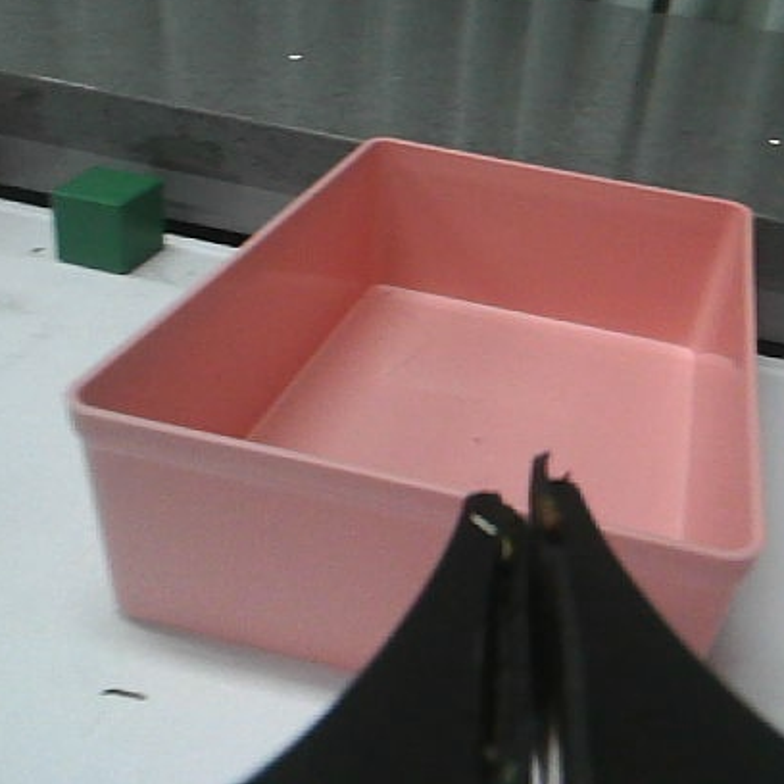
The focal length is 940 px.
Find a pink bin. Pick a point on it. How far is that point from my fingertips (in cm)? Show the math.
Where the fingertips would meet: at (531, 562), depth ≈ 11.7 cm
Pink bin: at (446, 316), depth ≈ 60.7 cm
Ahead = object depth − fingertip depth = 60.7 − 11.7 = 49.0 cm
Right of the fingertips ≈ -4.2 cm
Down from the fingertips ≈ -2.3 cm
Distance = √(ahead² + right² + down²) = √(49.0² + (-4.2)² + (-2.3)²) = 49.2 cm
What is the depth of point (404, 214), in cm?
60.4
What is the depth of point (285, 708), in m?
0.35
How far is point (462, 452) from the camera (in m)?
0.49
